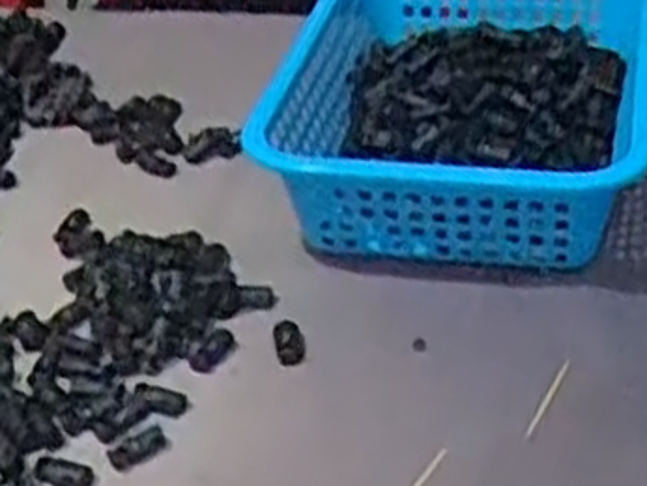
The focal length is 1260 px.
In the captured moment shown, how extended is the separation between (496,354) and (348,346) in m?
0.08

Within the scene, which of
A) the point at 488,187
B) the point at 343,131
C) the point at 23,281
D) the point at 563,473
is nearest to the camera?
the point at 563,473

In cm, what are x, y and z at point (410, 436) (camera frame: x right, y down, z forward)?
(4.2, 9.3, 59.9)

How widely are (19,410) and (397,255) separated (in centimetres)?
22.2

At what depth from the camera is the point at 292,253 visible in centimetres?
71.7

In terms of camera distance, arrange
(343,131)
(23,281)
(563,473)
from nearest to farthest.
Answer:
(563,473) < (23,281) < (343,131)

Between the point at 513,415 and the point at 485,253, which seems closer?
the point at 513,415

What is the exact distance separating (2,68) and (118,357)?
0.34 m

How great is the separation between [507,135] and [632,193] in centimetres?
12.6

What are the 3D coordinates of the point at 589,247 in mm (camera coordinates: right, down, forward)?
(144, 2, 673)

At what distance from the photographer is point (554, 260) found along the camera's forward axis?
0.69m

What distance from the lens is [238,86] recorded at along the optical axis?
1030mm

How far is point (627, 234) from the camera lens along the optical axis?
2.170ft

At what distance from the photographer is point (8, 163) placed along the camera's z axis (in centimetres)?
82.8

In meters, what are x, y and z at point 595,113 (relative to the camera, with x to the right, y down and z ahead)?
(0.163, -0.078, 0.745)

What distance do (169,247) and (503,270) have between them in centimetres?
18.9

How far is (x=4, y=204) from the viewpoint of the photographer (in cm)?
78.6

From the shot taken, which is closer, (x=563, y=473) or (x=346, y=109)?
(x=563, y=473)

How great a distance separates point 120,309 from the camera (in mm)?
679

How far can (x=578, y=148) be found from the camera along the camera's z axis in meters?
0.73

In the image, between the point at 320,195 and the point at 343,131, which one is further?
the point at 343,131

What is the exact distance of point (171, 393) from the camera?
0.62 m

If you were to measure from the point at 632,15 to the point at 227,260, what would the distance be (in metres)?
0.31
